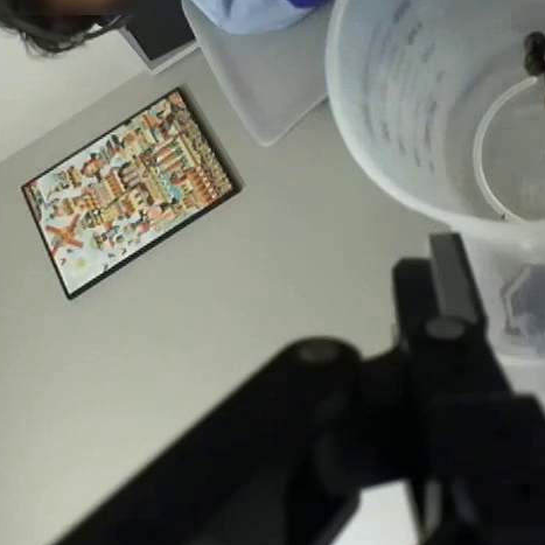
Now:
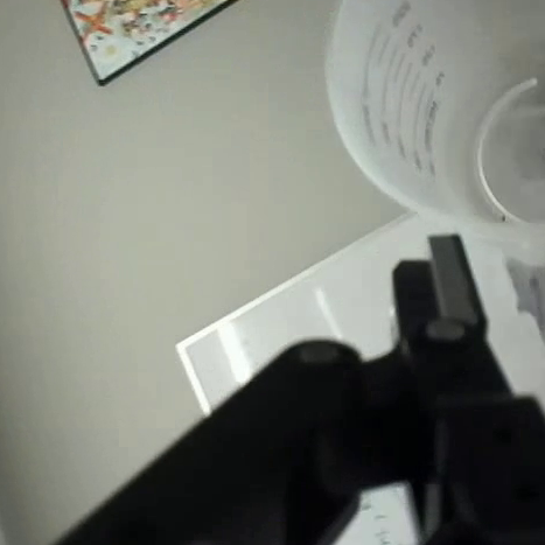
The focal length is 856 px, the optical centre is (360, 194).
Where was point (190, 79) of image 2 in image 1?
[162, 289]
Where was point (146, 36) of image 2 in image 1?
[117, 248]
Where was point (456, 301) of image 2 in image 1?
on the gripper
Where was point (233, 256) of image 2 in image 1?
hidden
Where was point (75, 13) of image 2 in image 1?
[45, 227]
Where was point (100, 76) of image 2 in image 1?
[70, 290]
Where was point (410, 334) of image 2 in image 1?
on the gripper
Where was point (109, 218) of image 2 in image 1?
[72, 438]
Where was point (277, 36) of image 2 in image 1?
[250, 243]
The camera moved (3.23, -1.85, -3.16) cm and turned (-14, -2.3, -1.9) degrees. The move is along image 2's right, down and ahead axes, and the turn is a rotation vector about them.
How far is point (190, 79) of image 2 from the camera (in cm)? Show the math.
In image 1: (162, 289)
Lens distortion: small
Without the rotation = (162, 289) rotated by (14, 2.3, 1.9) degrees = (198, 73)
Disparity in x = 198 − 190 = 8 px, too small to triangulate
Depth ≈ 319.0 cm
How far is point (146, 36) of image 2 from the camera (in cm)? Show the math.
In image 1: (117, 248)
Lens distortion: small
Without the rotation = (117, 248) rotated by (14, 2.3, 1.9) degrees = (152, 30)
Disparity in x = 152 − 146 = 6 px, too small to triangulate
Depth ≈ 327.4 cm
